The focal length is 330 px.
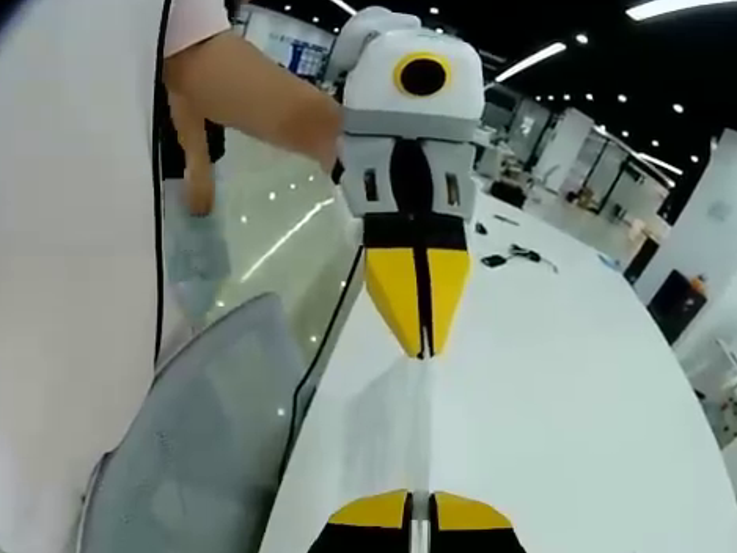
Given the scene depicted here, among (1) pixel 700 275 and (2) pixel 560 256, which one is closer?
(2) pixel 560 256

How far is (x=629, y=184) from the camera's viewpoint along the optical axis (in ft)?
15.185

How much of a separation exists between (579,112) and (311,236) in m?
5.469

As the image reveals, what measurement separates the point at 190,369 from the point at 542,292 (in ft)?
2.997

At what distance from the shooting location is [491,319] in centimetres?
69.8

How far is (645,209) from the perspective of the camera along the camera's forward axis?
4266mm

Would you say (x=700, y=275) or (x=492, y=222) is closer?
(x=492, y=222)

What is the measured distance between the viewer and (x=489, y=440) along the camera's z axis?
1.420 ft

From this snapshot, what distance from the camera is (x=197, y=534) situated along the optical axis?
0.213m

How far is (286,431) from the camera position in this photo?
1.285 ft

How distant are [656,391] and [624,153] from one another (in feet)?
20.228

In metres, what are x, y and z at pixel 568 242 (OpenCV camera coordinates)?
(0.980, -0.204, 1.443)

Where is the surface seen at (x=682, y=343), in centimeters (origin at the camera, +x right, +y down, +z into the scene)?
(252.2, 41.8, 174.8)

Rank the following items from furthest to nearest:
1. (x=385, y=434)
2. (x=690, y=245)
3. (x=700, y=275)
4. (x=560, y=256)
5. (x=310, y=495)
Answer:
(x=690, y=245) → (x=700, y=275) → (x=560, y=256) → (x=385, y=434) → (x=310, y=495)

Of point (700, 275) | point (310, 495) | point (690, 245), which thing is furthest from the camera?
point (690, 245)

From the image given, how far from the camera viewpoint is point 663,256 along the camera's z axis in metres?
2.283

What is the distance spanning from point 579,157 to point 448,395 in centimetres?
655.9

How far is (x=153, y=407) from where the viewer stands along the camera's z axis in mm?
237

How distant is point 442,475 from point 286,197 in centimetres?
333.2

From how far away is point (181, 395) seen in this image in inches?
10.62

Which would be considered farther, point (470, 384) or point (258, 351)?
point (470, 384)

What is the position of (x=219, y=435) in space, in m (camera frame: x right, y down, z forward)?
(-0.165, 0.159, 0.298)

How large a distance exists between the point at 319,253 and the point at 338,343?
2166 millimetres
